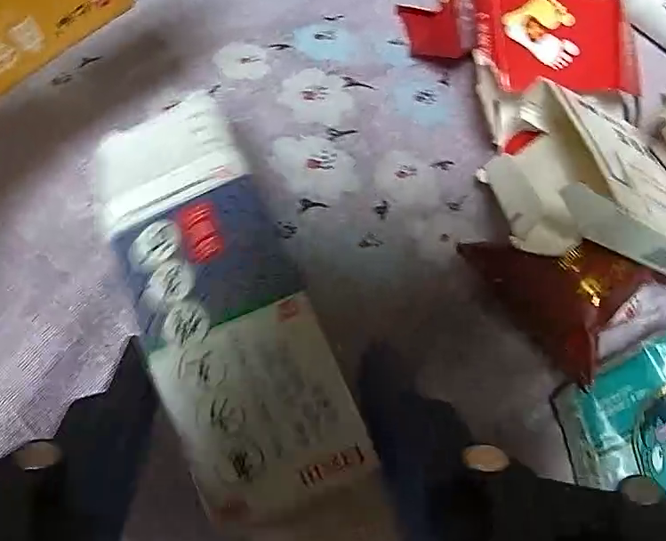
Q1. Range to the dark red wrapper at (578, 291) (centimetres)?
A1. Approximately 12.0 centimetres.

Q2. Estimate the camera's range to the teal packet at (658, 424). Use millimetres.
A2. Approximately 123 millimetres.

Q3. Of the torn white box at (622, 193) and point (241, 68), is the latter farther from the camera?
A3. Yes.

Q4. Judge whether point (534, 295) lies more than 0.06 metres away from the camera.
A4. Yes.

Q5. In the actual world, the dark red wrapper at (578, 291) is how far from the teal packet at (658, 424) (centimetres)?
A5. Approximately 4.7 centimetres.

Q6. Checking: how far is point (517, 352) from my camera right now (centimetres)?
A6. Approximately 14.6 centimetres.

